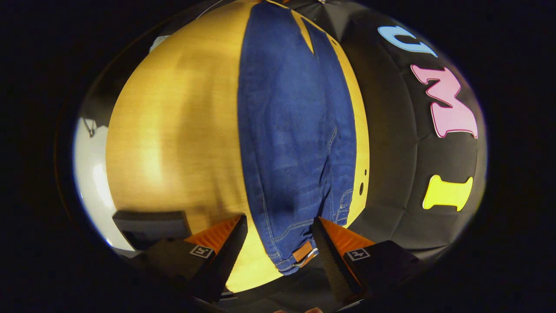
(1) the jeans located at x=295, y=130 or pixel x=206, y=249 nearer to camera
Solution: pixel x=206, y=249
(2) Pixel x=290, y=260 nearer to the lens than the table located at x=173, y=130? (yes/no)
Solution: no
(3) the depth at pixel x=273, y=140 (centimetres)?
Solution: 15.9 cm
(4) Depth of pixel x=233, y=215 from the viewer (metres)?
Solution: 0.133 m
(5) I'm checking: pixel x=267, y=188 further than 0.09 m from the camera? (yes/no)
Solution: yes
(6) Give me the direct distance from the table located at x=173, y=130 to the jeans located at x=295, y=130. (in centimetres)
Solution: 14.5 cm
